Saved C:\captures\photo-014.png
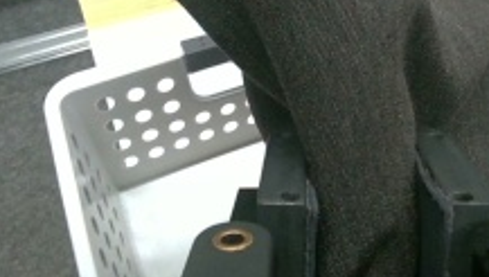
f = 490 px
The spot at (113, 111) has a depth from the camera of 0.25m.
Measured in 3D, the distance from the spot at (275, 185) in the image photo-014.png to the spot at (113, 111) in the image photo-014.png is 0.18m.
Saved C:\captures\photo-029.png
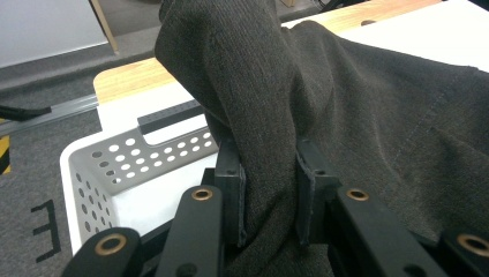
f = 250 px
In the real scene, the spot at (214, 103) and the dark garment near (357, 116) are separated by 0.12m, point to point.
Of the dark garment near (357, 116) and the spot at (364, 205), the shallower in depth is the spot at (364, 205).
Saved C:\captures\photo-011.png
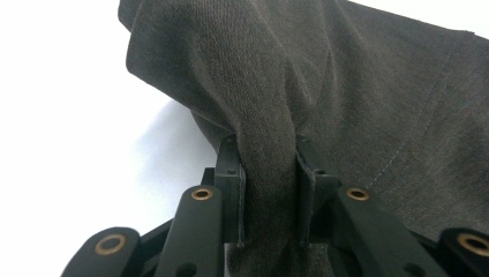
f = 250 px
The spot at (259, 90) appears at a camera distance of 0.09m.
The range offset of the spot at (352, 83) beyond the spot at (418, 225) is 0.04m.
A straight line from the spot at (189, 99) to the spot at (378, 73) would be 0.17m long.
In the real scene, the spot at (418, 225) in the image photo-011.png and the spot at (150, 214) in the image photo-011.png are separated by 0.16m, point to point.
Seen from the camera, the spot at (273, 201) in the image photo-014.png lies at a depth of 0.08m.
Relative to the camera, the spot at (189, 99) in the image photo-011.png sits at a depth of 0.10m.
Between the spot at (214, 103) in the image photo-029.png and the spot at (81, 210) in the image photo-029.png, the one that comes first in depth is the spot at (214, 103) in the image photo-029.png.
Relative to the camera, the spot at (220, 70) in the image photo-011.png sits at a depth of 0.08m.
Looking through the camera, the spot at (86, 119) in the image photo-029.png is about 1.13m away.
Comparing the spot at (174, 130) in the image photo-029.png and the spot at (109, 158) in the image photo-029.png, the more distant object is the spot at (174, 130) in the image photo-029.png.
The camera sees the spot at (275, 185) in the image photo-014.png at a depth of 0.08m.
